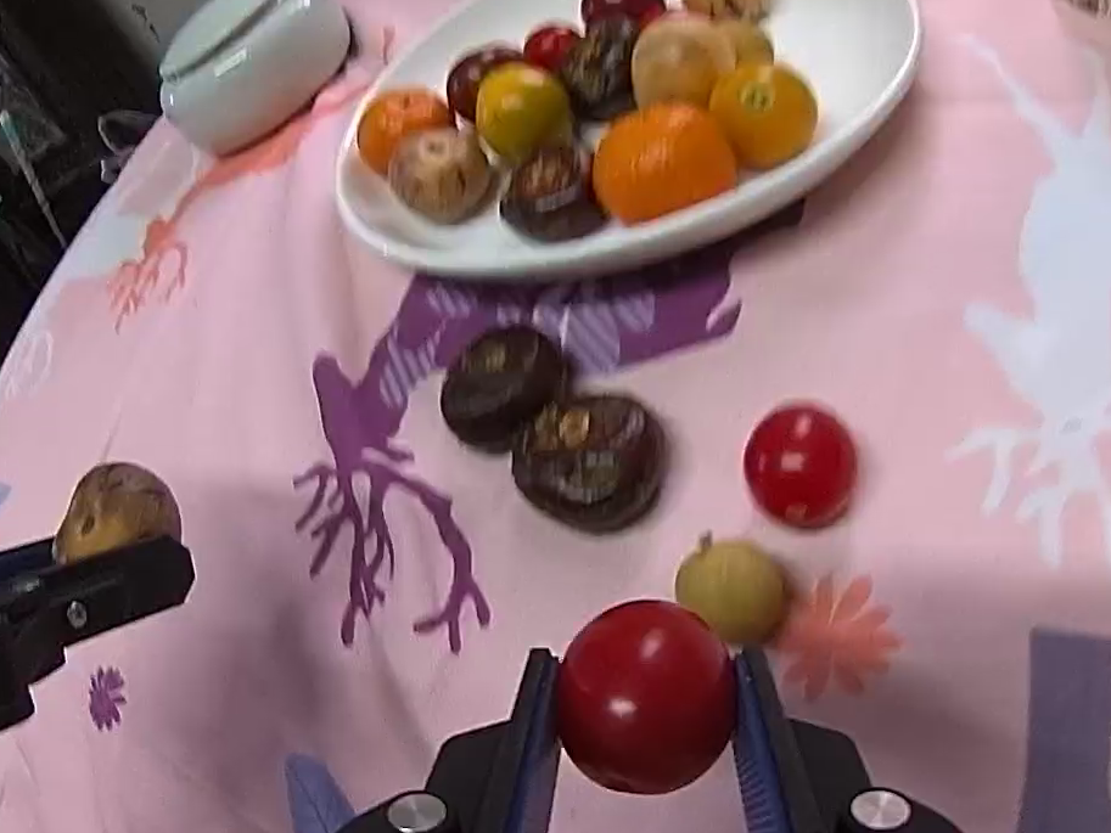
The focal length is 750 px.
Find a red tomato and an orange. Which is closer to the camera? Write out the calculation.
Red tomato: at (644, 699), depth: about 10.4 cm
Orange: at (663, 156), depth: about 21.7 cm
Depths: 10.4 < 21.7
Closer: red tomato
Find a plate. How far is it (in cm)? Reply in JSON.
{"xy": [846, 24], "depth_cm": 27.2}
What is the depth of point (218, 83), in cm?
35.7
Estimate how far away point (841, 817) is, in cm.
7.4
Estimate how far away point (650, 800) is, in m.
0.177
